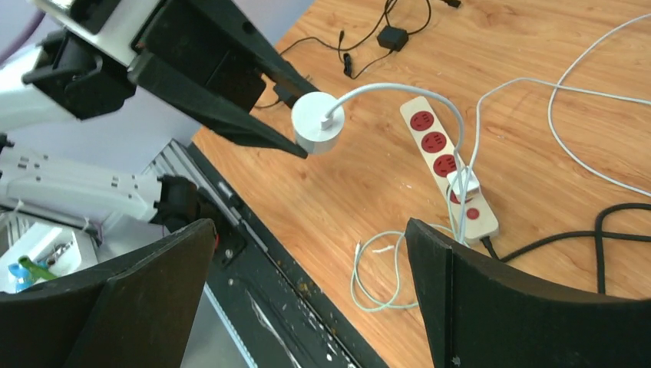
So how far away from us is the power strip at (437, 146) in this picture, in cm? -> It's about 49.2 centimetres away.
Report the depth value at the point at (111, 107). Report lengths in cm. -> It's about 31.9 centimetres away.
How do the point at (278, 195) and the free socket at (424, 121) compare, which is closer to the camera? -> The free socket at (424, 121), by the look of it.
